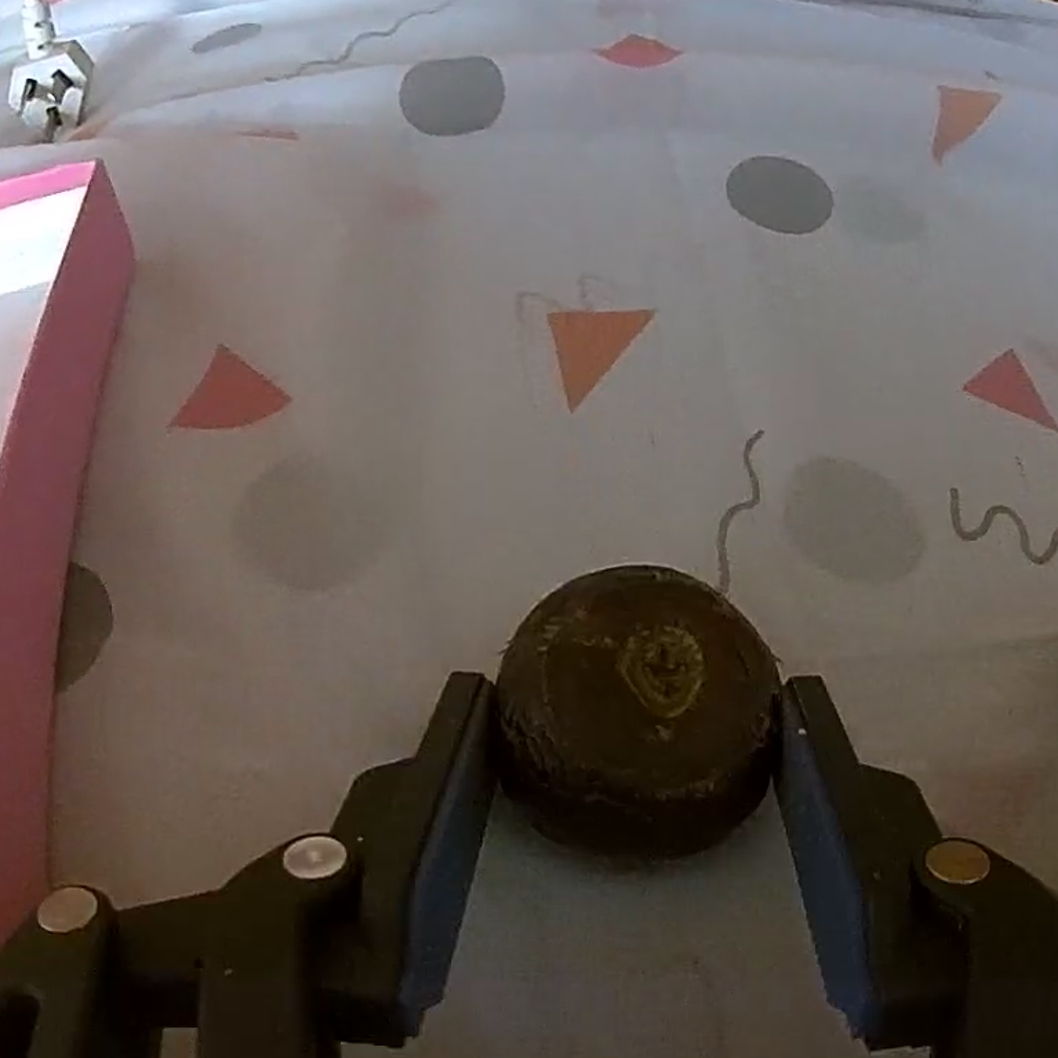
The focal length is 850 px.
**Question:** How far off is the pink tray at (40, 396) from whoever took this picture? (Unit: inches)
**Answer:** 4.8 inches.

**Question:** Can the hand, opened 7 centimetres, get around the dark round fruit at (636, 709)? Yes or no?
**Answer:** Yes.

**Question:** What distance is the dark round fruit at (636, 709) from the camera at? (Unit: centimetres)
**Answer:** 10.7 centimetres.

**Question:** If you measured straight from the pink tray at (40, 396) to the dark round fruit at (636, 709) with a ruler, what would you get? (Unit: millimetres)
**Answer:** 113 millimetres.

